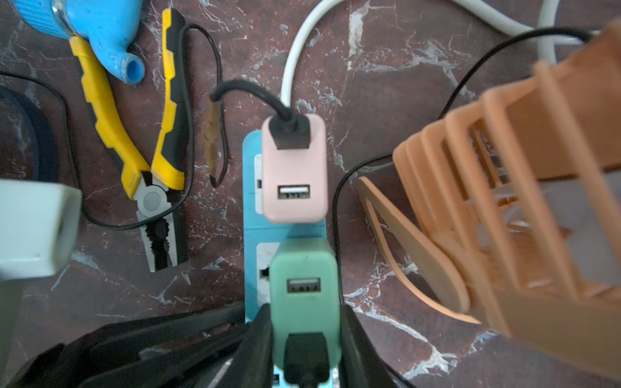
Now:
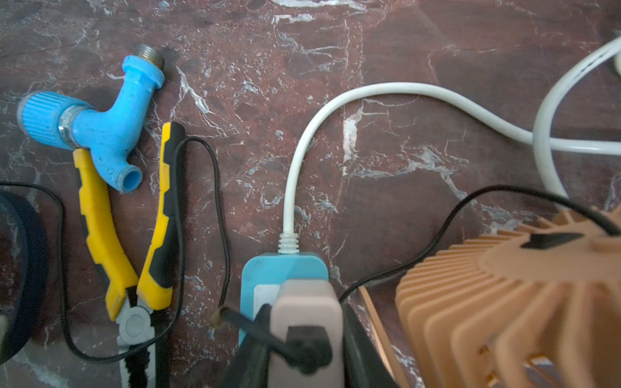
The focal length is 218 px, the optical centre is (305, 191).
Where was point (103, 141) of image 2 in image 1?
[101, 24]
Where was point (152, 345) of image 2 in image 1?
[170, 216]
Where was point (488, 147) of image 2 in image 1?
[491, 42]
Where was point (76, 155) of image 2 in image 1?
[73, 43]
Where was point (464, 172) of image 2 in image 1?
[465, 67]
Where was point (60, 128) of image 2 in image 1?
[54, 9]
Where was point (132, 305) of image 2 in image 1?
[148, 184]
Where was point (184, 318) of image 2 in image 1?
[197, 202]
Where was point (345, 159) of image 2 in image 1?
[351, 54]
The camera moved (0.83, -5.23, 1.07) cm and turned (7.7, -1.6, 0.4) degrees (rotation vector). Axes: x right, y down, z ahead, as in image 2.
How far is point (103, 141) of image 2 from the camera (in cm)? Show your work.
Same point in image 1: (101, 24)
Lens distortion: small, but non-square pixels can throw off triangulation
Estimated depth ~ 15.8 cm
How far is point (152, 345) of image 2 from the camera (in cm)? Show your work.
Same point in image 1: (170, 216)
Lens distortion: small, but non-square pixels can throw off triangulation
Estimated depth ~ 13.5 cm
